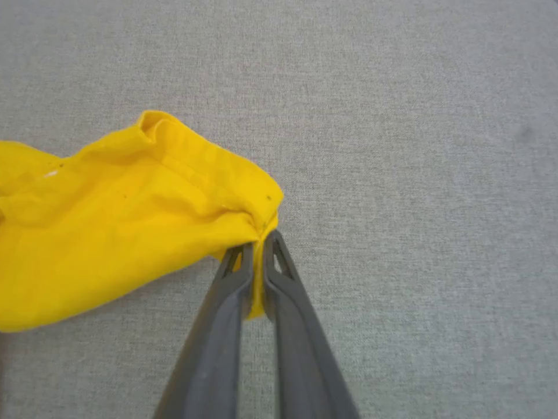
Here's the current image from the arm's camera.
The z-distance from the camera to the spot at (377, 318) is 134 mm.
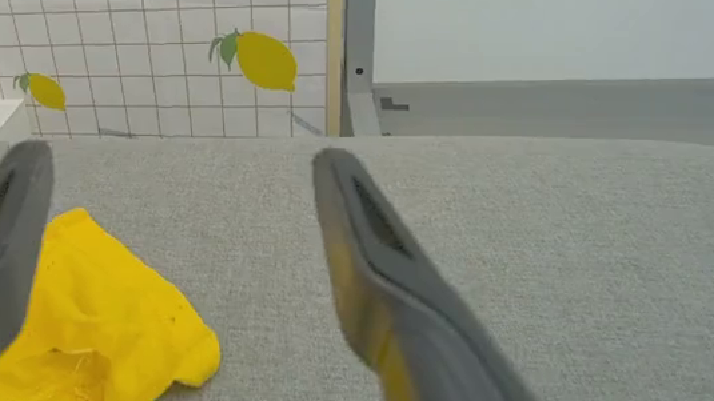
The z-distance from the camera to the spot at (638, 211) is 392 mm.
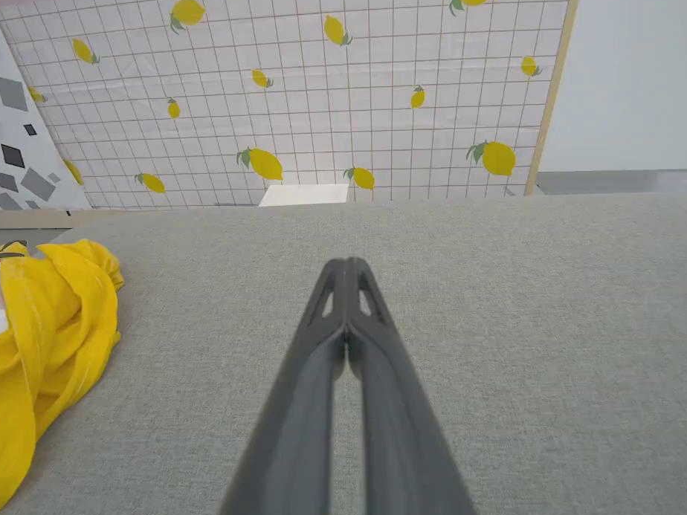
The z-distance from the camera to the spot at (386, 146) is 888 mm.
